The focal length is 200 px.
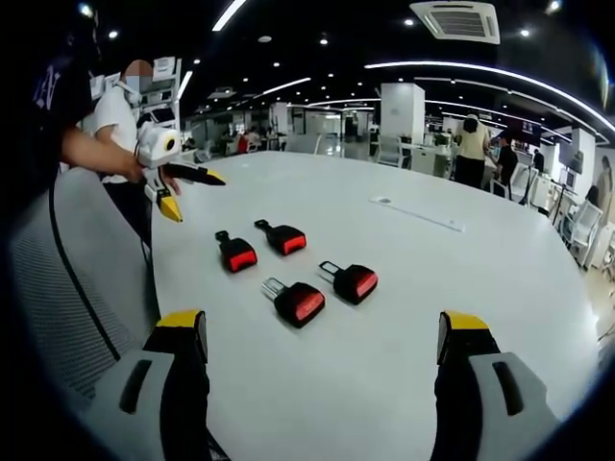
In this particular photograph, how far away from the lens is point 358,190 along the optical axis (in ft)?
2.317

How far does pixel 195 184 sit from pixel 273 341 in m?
0.919

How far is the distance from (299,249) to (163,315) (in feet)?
0.866

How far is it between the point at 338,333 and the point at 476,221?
580mm

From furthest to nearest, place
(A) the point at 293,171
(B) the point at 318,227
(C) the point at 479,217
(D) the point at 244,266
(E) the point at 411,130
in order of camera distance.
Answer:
(E) the point at 411,130 > (A) the point at 293,171 > (C) the point at 479,217 > (B) the point at 318,227 > (D) the point at 244,266

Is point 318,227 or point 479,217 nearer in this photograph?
point 318,227

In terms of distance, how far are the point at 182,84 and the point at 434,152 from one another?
5.731 metres

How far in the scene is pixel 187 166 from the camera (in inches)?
13.08

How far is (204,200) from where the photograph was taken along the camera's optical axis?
0.645m

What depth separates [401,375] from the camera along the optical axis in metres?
0.157

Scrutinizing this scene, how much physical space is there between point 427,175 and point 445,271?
0.915 meters

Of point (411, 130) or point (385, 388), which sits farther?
point (411, 130)

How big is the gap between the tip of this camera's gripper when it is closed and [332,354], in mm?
100

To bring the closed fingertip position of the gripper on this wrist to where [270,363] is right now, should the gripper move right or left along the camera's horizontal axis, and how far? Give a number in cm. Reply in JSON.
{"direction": "left", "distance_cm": 5.1}

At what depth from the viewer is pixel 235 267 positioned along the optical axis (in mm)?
303

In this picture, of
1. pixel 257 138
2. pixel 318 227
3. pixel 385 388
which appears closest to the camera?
pixel 385 388

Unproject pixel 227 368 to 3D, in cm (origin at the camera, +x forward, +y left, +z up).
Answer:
(16.3, 9.3, -15.0)

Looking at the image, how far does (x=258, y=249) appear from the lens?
0.377 metres

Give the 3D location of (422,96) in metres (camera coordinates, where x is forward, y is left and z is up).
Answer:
(3.765, -2.692, 3.278)

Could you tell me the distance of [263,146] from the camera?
495.4 centimetres

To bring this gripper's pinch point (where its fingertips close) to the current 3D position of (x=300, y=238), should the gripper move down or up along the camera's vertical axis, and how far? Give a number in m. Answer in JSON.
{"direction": "up", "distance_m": 0.042}

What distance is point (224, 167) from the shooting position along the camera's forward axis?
3.972ft

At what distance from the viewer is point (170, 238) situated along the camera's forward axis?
0.403 metres

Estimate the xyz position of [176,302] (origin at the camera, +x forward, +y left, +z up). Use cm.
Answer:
(23.8, 20.7, -11.2)

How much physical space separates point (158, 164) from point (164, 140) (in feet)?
0.158

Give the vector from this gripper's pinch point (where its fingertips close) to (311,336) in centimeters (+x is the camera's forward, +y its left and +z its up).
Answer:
(8.6, 0.7, -6.4)

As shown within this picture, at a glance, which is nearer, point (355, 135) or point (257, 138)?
point (257, 138)
